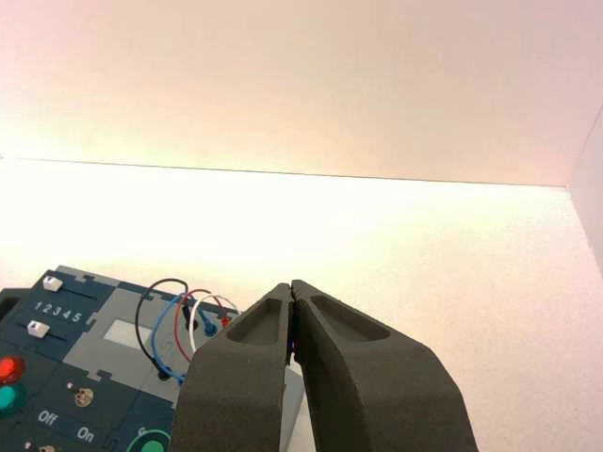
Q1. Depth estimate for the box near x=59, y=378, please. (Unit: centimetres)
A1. 38.0 cm.

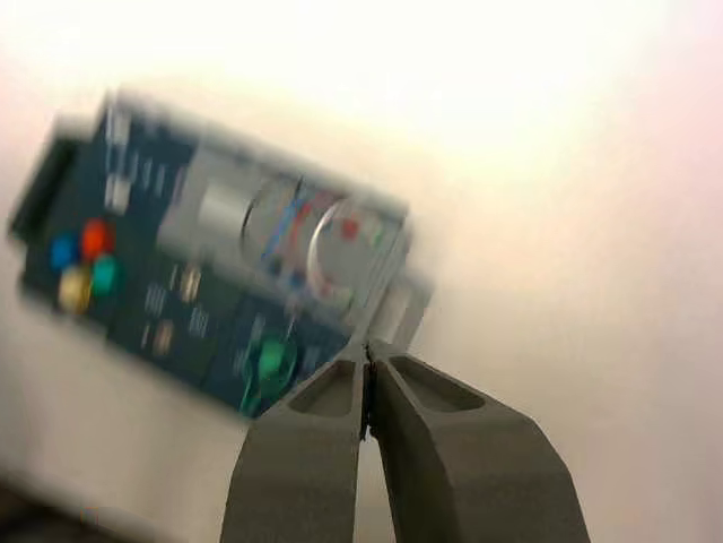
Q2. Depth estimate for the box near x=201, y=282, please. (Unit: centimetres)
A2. 42.7 cm.

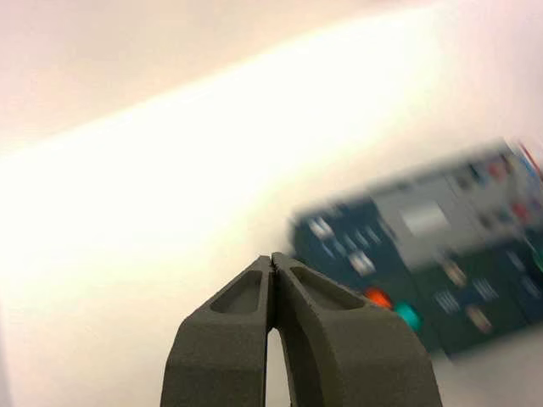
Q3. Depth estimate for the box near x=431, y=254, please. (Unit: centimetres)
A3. 45.1 cm.

